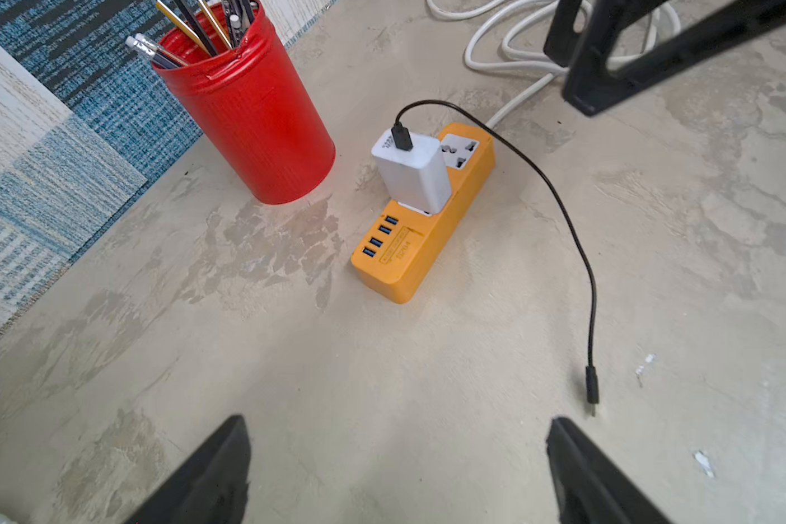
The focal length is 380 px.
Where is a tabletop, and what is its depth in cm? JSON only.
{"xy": [754, 303], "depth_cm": 22.7}
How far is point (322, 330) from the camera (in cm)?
30.0
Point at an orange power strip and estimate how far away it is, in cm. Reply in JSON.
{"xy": [406, 258], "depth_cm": 28.0}
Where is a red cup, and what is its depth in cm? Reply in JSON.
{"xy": [244, 112], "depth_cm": 32.2}
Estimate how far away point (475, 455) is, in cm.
22.2
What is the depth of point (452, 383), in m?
0.249
